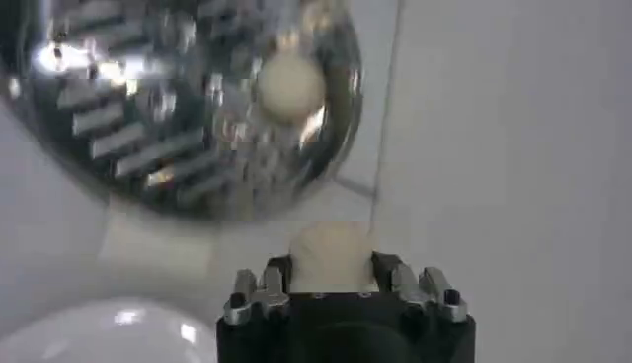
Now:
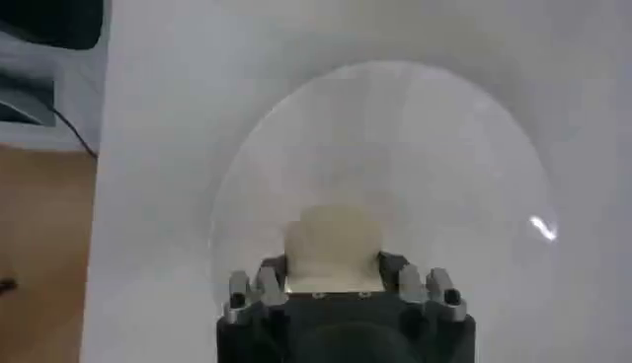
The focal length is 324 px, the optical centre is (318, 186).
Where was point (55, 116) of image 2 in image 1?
out of view
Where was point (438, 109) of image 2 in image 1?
[150, 306]
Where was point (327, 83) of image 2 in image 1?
[54, 292]
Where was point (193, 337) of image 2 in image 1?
out of view
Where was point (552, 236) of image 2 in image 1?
out of view
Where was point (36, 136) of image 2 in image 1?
out of view
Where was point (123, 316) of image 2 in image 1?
out of view
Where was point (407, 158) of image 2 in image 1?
[121, 341]
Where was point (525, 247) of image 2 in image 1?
out of view
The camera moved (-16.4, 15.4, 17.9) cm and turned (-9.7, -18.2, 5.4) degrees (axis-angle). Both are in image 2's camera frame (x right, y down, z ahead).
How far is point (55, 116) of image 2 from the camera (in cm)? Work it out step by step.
Match in image 1: out of view, so can't triangulate
Depth ≈ 69.7 cm
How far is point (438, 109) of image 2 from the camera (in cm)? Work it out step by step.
Match in image 1: (150, 306)
Lens distortion: small
With the camera's turn undone = (150, 306) rotated by (9.7, 18.2, -5.4) degrees = (278, 247)
Shift in x = 278 - 438 = -160 px
Pixels from centre = 278 - 318 = -40 px
Depth = (focal length × move right - pixels from centre × move ahead) / shift = (324 × (-16.4) - (-40) × 17.9) / (-160) = (-5313.6 - (-716)) / (-160) = -4597.6 / (-160) = 28.7 cm
